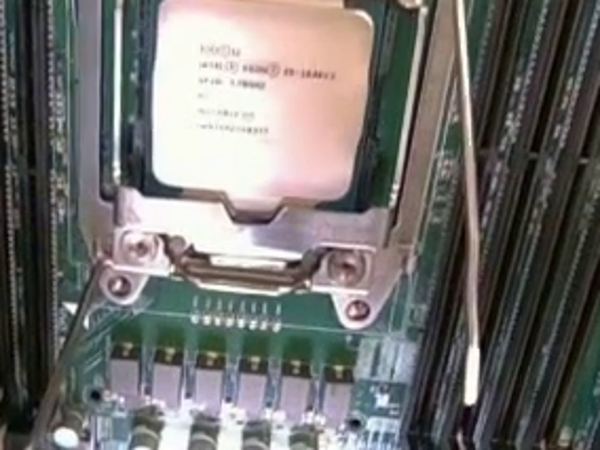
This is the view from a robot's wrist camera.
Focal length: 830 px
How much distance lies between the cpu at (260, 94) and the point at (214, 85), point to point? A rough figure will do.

About 0.01 meters

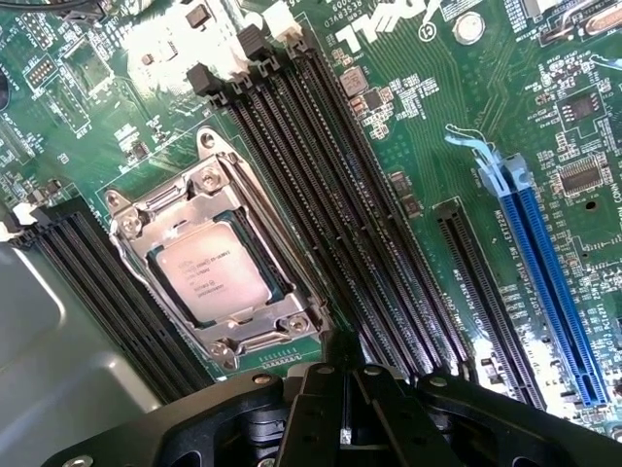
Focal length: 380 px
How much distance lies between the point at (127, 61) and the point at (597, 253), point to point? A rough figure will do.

About 0.18 meters

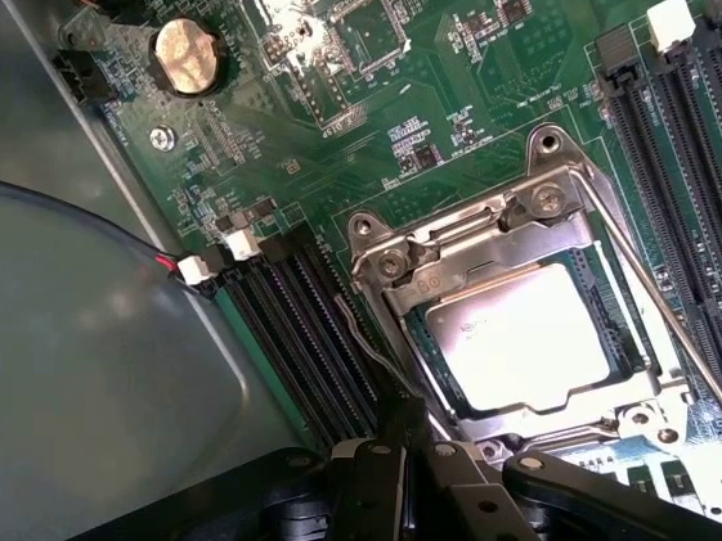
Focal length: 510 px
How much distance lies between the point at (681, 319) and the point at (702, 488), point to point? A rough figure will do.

About 0.06 meters

